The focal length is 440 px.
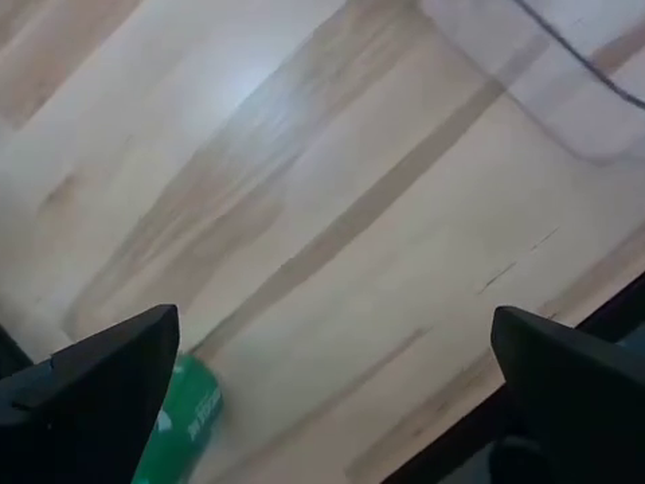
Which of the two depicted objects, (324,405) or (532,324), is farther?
(324,405)

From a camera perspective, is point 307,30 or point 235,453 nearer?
point 307,30

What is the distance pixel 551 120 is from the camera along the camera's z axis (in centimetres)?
25.7

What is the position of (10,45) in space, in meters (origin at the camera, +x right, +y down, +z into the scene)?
(-0.202, -0.127, 0.266)

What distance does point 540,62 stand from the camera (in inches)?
10.00

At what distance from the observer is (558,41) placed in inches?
9.94

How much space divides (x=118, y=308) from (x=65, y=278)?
0.138ft

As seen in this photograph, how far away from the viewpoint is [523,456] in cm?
27.5

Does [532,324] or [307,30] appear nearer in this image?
[532,324]

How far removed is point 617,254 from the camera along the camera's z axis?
0.263 m

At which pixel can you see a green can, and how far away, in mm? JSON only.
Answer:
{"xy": [178, 420], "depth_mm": 227}

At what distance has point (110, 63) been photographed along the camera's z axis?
0.869 feet

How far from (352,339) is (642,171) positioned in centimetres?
19.3

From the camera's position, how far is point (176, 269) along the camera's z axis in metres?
0.277

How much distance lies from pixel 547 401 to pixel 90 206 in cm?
27.7

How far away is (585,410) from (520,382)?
18 millimetres

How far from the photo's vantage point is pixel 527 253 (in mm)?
265

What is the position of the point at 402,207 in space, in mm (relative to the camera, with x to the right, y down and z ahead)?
(47, -21, 266)
